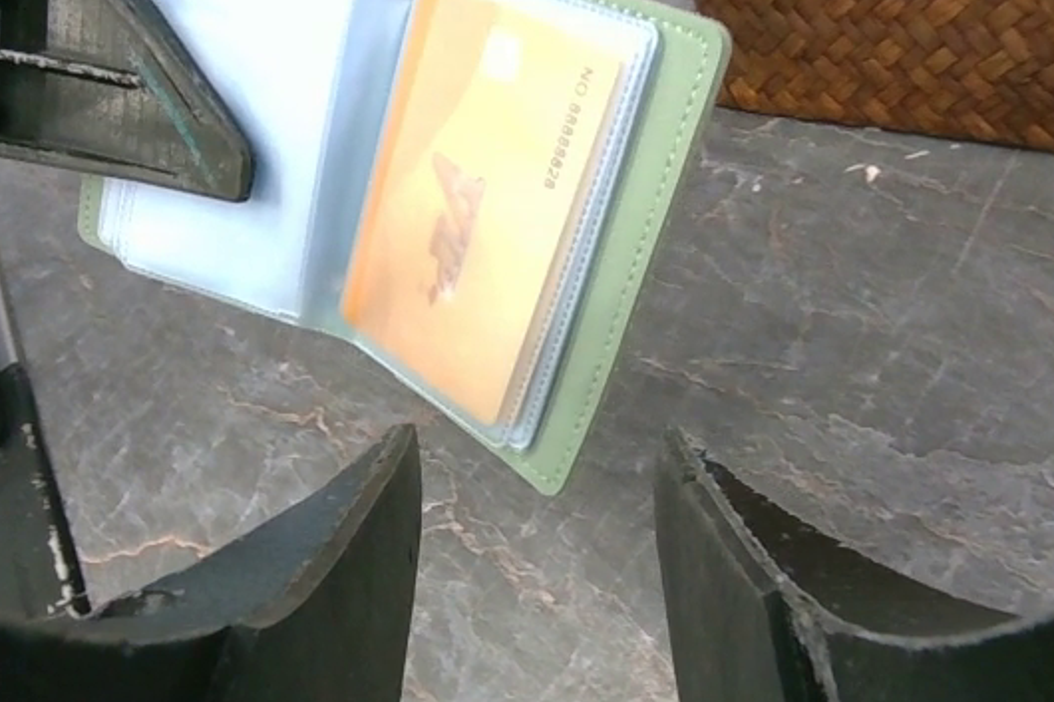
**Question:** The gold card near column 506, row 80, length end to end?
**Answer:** 8.3 cm.

